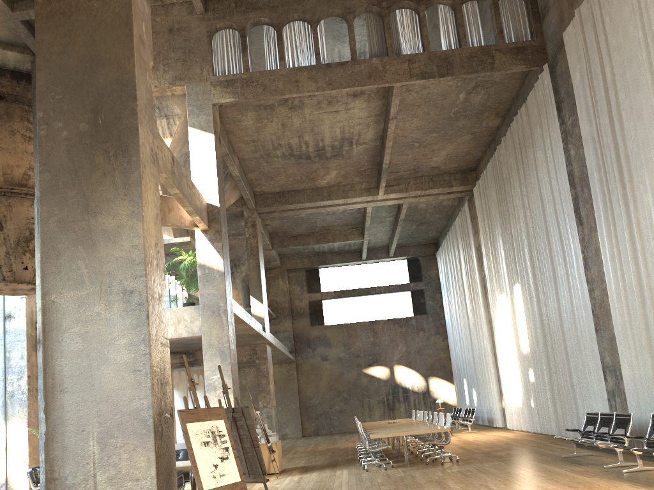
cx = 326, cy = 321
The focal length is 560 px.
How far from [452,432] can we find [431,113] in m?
11.5

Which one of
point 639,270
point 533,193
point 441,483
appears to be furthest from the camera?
point 533,193

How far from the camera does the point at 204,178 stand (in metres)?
13.1

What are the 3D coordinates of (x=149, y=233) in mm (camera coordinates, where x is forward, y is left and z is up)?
(5915, 1868, 918)

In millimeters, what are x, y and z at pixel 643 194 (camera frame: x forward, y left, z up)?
(9449, -5328, 2133)

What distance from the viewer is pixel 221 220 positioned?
1305 centimetres

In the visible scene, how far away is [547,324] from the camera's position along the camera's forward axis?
14.6 metres

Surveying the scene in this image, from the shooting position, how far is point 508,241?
670 inches

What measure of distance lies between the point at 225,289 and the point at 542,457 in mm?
7593

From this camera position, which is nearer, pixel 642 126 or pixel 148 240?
pixel 148 240

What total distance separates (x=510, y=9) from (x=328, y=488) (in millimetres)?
12146

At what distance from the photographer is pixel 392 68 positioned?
13.3 meters

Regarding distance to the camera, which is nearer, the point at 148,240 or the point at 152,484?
the point at 152,484

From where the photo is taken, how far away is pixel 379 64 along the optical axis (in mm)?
13336

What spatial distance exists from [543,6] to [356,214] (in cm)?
1181

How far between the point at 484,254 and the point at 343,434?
11666 mm

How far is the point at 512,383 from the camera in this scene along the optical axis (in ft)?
58.8

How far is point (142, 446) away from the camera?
5.43m

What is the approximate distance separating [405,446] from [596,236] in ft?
19.7

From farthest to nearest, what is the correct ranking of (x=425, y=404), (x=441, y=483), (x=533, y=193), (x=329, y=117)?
(x=425, y=404)
(x=329, y=117)
(x=533, y=193)
(x=441, y=483)

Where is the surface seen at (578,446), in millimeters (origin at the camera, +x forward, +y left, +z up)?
(10716, -4798, -2398)

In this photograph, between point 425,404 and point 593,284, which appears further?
point 425,404

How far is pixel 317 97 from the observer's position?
14605mm
